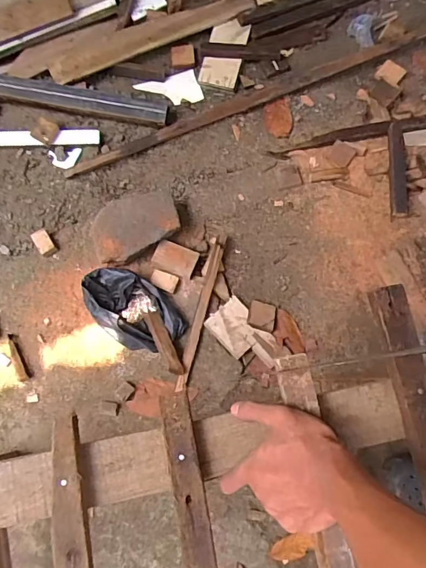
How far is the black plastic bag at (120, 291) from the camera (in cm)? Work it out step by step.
Endpoints: (89, 273), (174, 342)
Real span ≈ 24.3 cm
Span in pixels = √((174 − 89)² + (342 − 273)²) = 109 px
Focal length ≈ 430 px
Depth = focal length × real span ÷ span in pixels = 430 × 24.3 ÷ 109 = 95.9 cm
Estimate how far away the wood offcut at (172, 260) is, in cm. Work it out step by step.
Endpoints: (154, 251), (194, 267)
Real span ≈ 9.8 cm
Span in pixels = √((194 − 154)² + (267 − 251)²) = 43 px
Depth = focal length × real span ÷ span in pixels = 430 × 9.8 ÷ 43 = 98.0 cm
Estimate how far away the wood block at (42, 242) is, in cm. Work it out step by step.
Endpoints: (36, 230), (51, 255)
Real span ≈ 6.6 cm
Span in pixels = √((51 − 36)² + (255 − 230)²) = 29 px
Depth = focal length × real span ÷ span in pixels = 430 × 6.6 ÷ 29 = 97.9 cm
